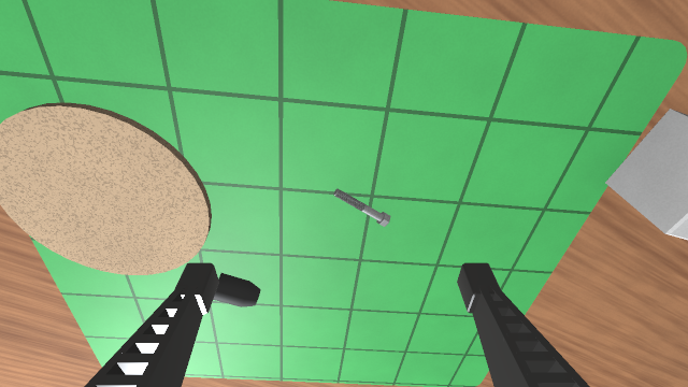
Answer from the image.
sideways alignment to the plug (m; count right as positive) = -0.055
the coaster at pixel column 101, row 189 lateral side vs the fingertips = left
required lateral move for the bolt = right
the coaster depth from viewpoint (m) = 0.157
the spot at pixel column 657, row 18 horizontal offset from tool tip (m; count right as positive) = 0.115
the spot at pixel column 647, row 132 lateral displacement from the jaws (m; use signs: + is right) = 0.134
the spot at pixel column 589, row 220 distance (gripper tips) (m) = 0.134
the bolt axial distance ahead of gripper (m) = 0.034
